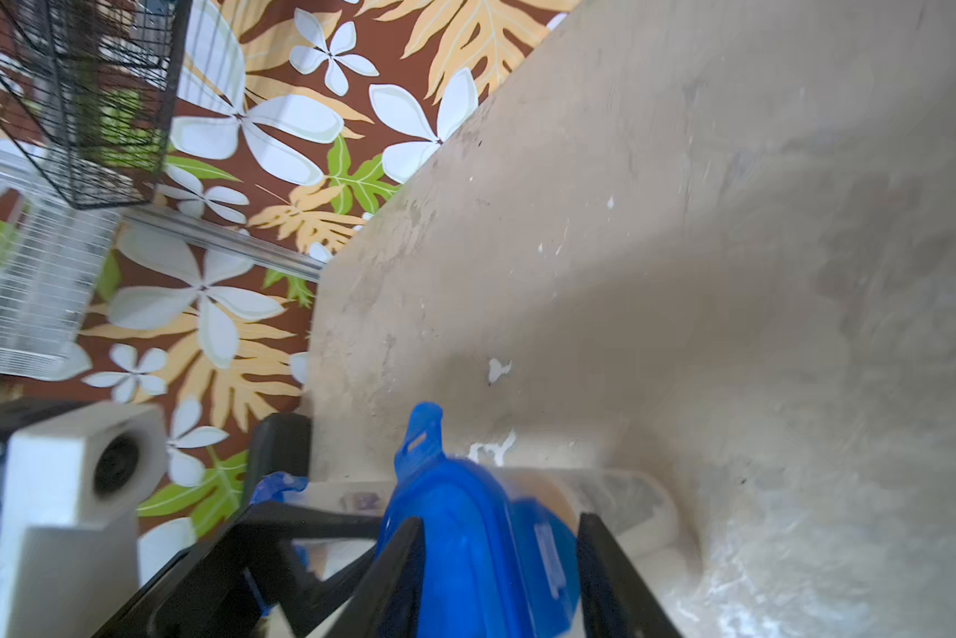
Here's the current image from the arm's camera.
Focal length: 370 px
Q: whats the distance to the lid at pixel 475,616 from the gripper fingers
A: 0.04 m in a straight line.
